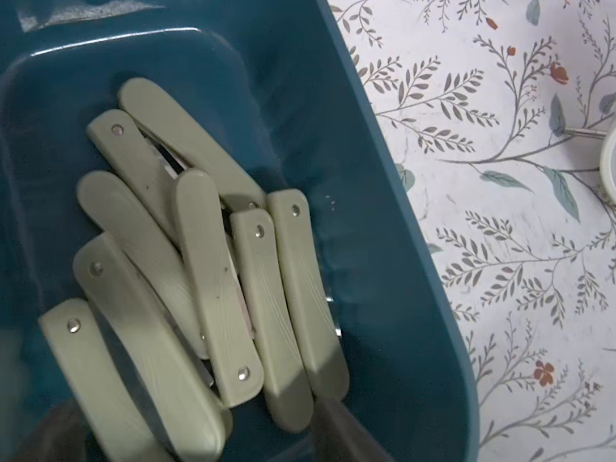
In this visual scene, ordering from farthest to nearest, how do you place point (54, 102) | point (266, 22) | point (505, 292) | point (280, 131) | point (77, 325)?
1. point (505, 292)
2. point (280, 131)
3. point (266, 22)
4. point (54, 102)
5. point (77, 325)

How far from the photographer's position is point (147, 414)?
0.492ft

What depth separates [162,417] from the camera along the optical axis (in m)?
0.15

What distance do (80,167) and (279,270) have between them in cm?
10.4

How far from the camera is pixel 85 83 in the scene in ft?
0.53

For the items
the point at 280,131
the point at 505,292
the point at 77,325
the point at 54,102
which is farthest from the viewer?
the point at 505,292

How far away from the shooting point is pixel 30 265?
140 millimetres

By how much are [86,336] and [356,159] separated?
12.7 cm

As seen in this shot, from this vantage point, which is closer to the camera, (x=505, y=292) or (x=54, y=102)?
(x=54, y=102)

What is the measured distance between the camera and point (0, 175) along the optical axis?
0.452ft

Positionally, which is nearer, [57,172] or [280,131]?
[57,172]

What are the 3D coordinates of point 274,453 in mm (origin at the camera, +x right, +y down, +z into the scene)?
(-17, 95, 182)

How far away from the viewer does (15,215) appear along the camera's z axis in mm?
140

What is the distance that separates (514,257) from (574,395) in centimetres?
7.7

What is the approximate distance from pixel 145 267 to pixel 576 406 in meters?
0.25

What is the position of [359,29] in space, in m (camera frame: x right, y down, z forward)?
(0.030, -0.120, 0.251)

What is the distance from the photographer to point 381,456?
8.1cm

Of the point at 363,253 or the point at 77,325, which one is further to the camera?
the point at 363,253

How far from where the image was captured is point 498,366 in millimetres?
250

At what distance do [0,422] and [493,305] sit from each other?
249 mm

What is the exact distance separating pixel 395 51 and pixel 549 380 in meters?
0.20

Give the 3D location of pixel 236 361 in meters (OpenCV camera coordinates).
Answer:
(-0.032, 0.053, 0.165)

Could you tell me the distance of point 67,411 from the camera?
0.08 m
